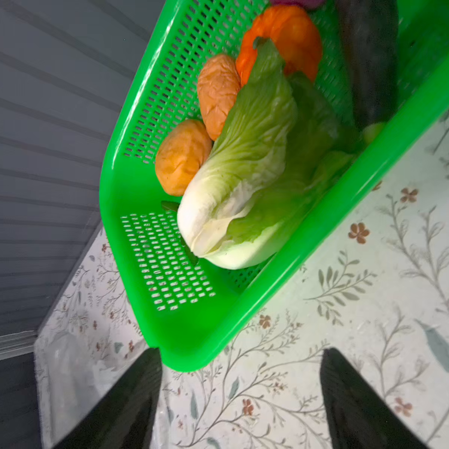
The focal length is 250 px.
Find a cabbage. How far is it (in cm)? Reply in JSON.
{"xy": [275, 161], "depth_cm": 15.9}
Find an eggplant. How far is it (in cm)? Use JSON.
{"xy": [368, 19], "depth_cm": 17.4}
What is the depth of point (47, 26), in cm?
29.9
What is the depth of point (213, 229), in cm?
20.4
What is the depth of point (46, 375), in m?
0.66
